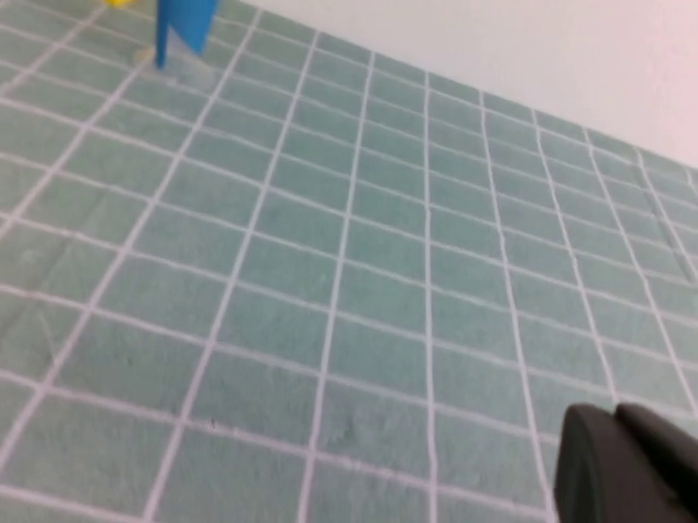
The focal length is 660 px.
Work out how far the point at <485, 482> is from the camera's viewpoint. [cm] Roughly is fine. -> 27 cm
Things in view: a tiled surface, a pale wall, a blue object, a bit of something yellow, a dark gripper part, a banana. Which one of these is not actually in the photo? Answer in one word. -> Banana
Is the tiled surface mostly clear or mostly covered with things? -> Mostly clear
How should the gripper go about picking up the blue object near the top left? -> Move the camera for a fuller view of it first, then close the gripper on it slowly and gently.
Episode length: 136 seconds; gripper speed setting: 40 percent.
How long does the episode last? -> The episode lasts 136 seconds.
